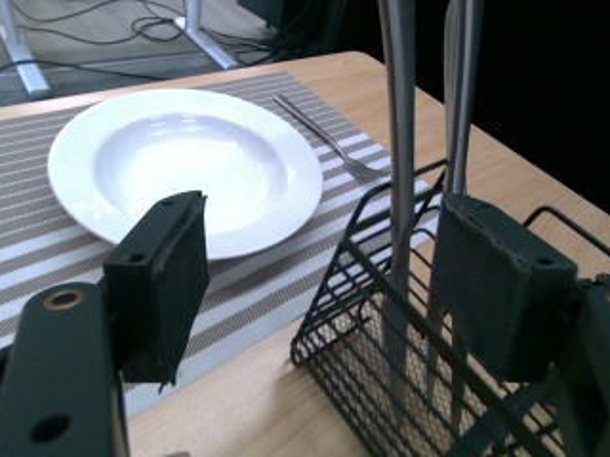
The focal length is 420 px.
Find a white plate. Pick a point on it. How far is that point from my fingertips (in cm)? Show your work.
Where the fingertips would meet: pixel (313, 210), depth ≈ 10.8 cm
White plate: pixel (159, 143), depth ≈ 37.1 cm
Ahead = object depth - fingertip depth = 37.1 - 10.8 = 26.3 cm
Right of the fingertips ≈ -12.7 cm
Down from the fingertips ≈ -7.2 cm
Straight-line distance = sqrt(ahead^2 + right^2 + down^2) = sqrt(26.3^2 + (-12.7)^2 + (-7.2)^2) = 30.1 cm
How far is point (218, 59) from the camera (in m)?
1.875
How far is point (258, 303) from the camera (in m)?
0.293
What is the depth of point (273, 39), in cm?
218.0
